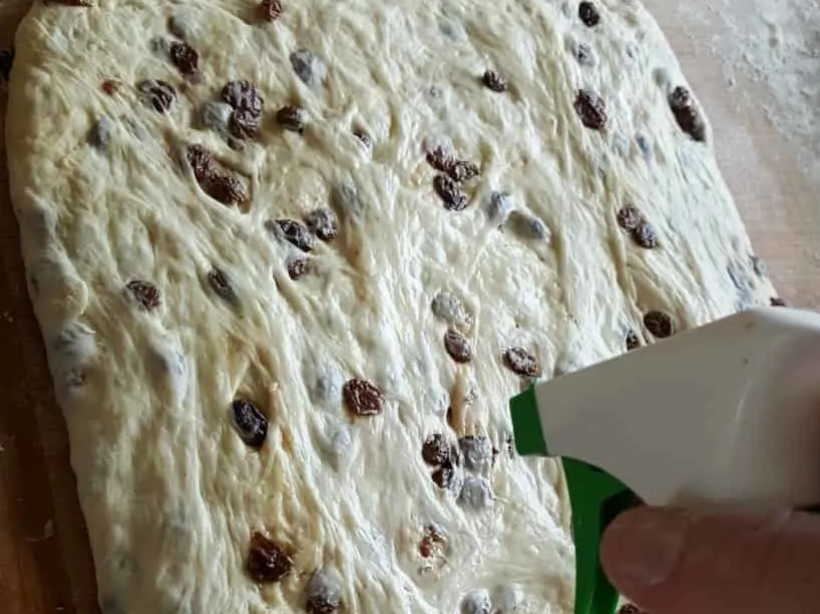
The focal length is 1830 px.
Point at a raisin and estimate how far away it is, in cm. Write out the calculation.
Position in the image: (215, 177)
Opposite edges: (186, 147), (241, 203)
Apparent size = sqrt((241 - 186)^2 + (203 - 147)^2) = 78 px
Physical size: about 2.2 cm
Distance from the camera = focal length * physical size / apparent size = 1830 * 2.2 / 78 = 51.6 cm
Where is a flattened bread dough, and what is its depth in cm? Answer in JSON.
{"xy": [348, 307], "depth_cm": 51.3}
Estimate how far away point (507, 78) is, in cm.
59.4
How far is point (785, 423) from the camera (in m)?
0.363
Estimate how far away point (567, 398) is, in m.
0.380
